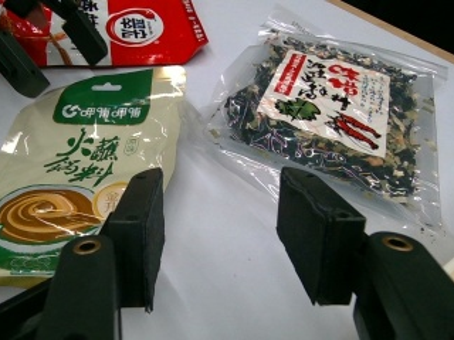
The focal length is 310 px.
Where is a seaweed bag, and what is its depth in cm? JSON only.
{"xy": [324, 111], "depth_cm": 24.7}
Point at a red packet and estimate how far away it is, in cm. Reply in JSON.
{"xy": [151, 30], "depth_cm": 33.9}
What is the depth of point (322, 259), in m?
0.07
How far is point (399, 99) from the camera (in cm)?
26.9
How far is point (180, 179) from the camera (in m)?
0.21
